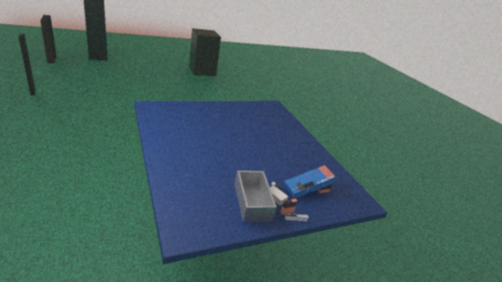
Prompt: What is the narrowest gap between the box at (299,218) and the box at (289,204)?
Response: approximately 0.9cm

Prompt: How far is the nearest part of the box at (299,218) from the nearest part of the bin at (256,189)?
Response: approximately 4.8cm

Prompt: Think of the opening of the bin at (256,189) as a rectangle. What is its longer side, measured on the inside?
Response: approximately 17.1cm

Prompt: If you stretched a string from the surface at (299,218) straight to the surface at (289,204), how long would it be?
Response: approximately 5.9cm

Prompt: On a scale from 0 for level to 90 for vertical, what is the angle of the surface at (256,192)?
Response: approximately 0 deg

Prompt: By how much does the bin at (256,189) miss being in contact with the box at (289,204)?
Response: approximately 3.8cm

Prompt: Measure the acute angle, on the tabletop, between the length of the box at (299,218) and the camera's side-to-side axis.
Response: approximately 5 deg

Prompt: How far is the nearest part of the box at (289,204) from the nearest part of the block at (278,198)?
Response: approximately 3.3cm

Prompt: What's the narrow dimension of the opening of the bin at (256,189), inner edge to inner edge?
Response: approximately 8.6cm

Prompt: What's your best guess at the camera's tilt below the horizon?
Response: approximately 31 deg

